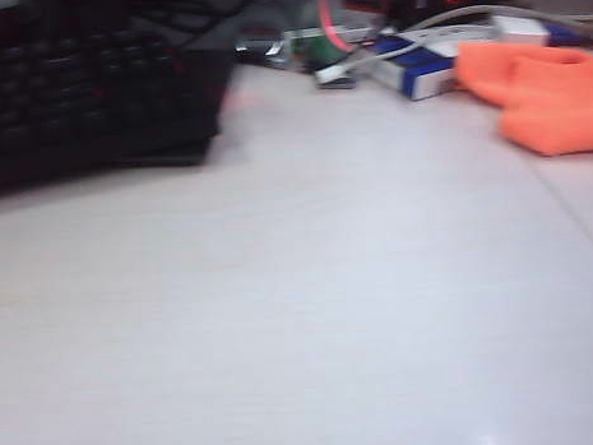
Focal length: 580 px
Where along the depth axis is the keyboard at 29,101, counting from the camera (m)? Approximately 0.394 metres
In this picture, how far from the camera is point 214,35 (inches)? Approximately 22.6 inches
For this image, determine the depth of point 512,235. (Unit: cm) Approximately 35.1 centimetres
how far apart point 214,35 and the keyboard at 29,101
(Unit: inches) Approximately 9.1 inches
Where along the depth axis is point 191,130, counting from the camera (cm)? Approximately 40.4 centimetres
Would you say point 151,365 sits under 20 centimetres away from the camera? No
